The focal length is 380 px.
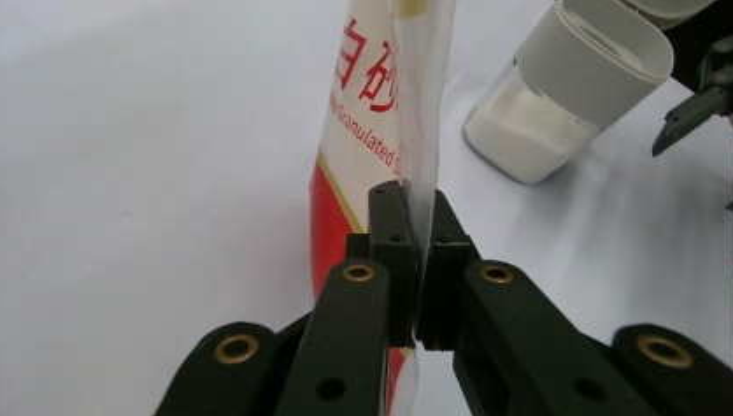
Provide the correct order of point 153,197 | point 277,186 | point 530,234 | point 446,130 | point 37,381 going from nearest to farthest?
point 37,381
point 153,197
point 277,186
point 530,234
point 446,130

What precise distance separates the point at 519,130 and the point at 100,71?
255 mm

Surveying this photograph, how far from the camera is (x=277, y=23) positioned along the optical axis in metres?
0.284

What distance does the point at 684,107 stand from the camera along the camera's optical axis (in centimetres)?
21.6

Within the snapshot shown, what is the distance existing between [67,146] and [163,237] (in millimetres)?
70

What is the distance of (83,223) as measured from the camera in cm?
17.2

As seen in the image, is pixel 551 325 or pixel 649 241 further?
pixel 649 241

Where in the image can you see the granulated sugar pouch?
[370, 111]

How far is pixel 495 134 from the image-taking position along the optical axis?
26.0 centimetres

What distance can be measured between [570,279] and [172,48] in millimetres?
297

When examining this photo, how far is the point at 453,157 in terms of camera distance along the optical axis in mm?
271

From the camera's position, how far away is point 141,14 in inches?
9.69

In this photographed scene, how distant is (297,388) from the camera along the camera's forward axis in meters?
0.050

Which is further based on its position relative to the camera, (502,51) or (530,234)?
(502,51)

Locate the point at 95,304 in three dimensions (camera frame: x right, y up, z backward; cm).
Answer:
(-11.4, -4.1, -15.8)

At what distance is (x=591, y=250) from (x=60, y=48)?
35.9 cm

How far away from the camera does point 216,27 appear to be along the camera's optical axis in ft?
0.861

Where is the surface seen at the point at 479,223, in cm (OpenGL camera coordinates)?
(7.3, -1.0, -24.8)
